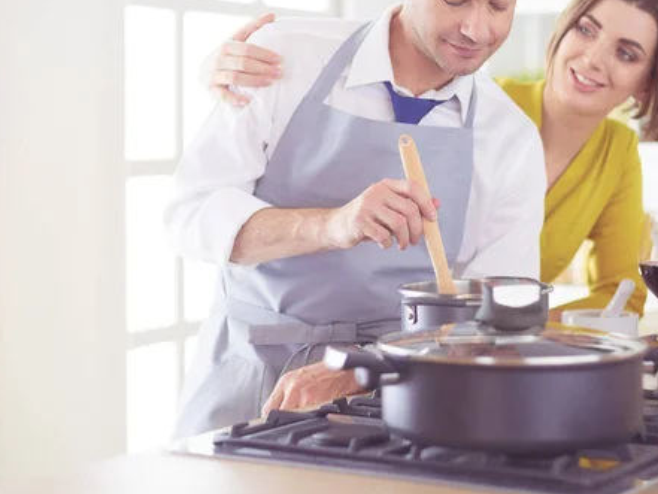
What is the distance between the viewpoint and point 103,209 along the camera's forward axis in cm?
330

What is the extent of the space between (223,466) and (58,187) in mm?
1819

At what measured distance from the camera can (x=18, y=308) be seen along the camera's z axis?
303cm

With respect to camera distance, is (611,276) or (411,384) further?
(611,276)

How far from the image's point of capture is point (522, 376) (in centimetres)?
131

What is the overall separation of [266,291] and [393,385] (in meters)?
1.00

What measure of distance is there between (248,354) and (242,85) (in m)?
0.47

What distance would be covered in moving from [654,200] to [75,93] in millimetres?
2423

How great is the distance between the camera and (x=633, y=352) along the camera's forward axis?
137 cm

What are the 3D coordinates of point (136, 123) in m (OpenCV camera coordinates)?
(-0.53, -0.34, 3.70)

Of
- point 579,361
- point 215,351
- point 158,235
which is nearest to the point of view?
point 579,361

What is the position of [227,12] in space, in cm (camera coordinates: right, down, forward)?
(-30, -70, 401)

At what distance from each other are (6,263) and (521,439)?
75.5 inches

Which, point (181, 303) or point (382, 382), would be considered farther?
point (181, 303)

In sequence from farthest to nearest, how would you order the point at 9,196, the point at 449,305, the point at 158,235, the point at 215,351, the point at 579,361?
the point at 158,235 > the point at 9,196 > the point at 215,351 > the point at 449,305 > the point at 579,361

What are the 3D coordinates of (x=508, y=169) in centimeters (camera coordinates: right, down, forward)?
(33, -14, 249)

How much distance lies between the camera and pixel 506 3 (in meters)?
2.21

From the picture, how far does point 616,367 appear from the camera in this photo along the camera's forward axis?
4.43ft

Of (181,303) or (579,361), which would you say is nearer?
(579,361)

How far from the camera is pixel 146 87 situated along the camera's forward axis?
12.2ft

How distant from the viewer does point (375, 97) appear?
94.5 inches

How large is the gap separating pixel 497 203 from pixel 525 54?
2.47 metres

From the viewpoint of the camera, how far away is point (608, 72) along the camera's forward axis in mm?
2997
